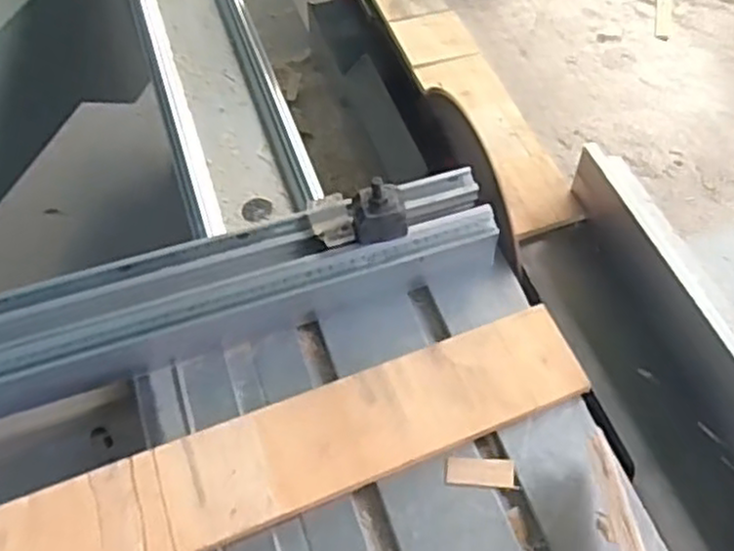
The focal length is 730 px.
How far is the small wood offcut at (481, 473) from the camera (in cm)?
58.7
